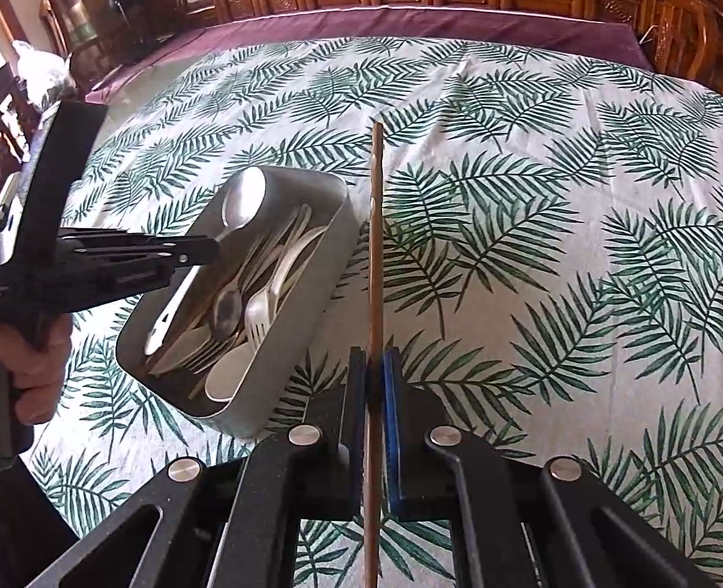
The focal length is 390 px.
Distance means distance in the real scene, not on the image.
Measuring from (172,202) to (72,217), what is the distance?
0.224 m

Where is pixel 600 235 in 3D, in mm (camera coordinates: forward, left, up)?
(280, -204, 47)

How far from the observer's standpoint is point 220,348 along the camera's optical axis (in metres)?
0.282

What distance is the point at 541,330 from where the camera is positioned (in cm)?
25.0

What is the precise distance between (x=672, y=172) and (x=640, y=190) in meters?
0.067

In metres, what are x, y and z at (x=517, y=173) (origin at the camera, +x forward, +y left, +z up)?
(0.334, -0.150, 0.114)

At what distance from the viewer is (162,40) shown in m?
1.373

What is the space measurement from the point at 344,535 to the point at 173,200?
39.4 centimetres

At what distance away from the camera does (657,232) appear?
10.57 inches

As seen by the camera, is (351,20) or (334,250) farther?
(351,20)

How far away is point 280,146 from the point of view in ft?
1.393

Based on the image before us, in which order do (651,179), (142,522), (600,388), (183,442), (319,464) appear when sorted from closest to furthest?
(142,522)
(319,464)
(600,388)
(183,442)
(651,179)

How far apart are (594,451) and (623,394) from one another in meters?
0.045

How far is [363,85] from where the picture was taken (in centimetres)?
47.5

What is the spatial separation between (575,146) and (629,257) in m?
0.149

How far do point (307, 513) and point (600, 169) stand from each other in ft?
1.286

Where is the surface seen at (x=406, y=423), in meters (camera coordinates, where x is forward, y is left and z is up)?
(0.087, -0.010, -0.031)

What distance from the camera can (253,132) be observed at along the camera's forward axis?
45.9cm

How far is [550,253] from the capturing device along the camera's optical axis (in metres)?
0.282

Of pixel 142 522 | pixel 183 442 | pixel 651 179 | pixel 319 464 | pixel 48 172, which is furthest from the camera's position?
pixel 651 179

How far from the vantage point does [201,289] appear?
1.018 feet

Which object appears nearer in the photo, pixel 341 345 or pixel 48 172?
pixel 48 172

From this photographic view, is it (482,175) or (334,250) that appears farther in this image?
(482,175)
